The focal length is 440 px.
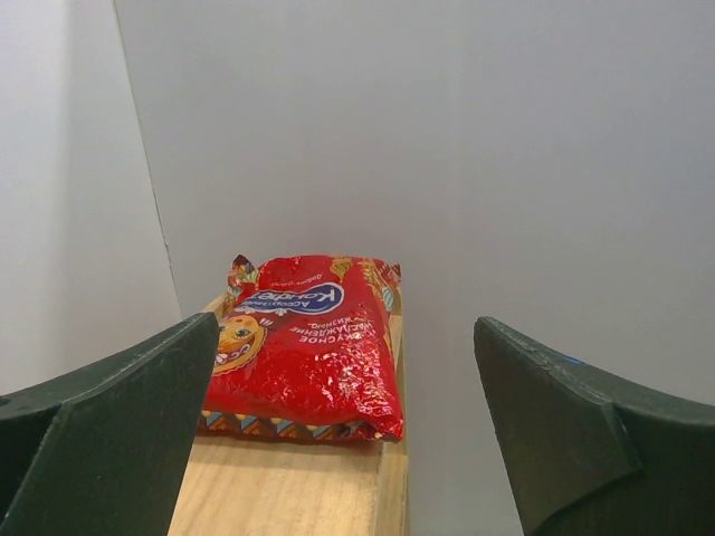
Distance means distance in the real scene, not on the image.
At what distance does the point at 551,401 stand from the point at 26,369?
0.432 meters

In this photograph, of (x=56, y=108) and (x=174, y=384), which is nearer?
(x=174, y=384)

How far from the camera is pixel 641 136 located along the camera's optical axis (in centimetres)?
47.9

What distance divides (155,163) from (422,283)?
0.372 meters

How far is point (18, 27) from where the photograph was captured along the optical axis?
14.86 inches

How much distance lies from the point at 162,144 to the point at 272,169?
0.140 m

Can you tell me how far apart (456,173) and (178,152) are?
13.44 inches

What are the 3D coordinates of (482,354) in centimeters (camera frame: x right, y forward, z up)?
(4.3, 14.1, -2.7)

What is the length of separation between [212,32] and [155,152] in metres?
0.159

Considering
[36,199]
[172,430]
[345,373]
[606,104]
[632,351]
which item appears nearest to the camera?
[172,430]

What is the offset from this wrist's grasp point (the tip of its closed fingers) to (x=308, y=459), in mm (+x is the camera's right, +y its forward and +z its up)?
(-27, 160, -115)

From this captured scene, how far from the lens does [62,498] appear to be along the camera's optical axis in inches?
2.77

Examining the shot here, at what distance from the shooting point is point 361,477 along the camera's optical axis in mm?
293

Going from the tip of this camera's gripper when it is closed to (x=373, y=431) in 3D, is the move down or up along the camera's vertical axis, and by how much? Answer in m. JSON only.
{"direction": "down", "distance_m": 0.092}

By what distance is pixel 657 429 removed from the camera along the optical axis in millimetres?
62

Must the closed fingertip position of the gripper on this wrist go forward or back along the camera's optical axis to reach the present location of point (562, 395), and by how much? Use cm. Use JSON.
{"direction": "back", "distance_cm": 6.1}

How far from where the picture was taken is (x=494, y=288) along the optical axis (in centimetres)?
56.1

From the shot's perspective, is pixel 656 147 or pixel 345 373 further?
pixel 656 147

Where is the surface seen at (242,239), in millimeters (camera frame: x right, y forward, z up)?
(-138, 574, 43)

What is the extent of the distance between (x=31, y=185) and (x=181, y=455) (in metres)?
0.382

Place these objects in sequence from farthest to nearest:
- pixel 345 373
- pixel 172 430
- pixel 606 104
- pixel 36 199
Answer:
1. pixel 606 104
2. pixel 36 199
3. pixel 345 373
4. pixel 172 430

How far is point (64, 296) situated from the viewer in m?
0.420

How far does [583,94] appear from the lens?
47.2cm

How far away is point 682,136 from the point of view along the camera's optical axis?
47.3cm

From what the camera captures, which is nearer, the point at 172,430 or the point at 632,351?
the point at 172,430

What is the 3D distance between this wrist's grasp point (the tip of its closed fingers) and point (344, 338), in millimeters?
204

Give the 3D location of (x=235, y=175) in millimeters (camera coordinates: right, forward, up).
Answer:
(-141, 545, 120)
